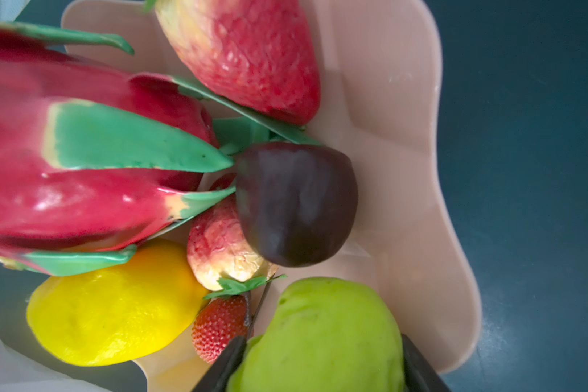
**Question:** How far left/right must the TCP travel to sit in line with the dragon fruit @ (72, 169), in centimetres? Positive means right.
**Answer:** -8.2

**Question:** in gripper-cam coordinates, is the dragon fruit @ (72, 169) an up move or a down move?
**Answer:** up

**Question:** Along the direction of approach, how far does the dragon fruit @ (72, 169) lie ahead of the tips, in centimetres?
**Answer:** 1.9

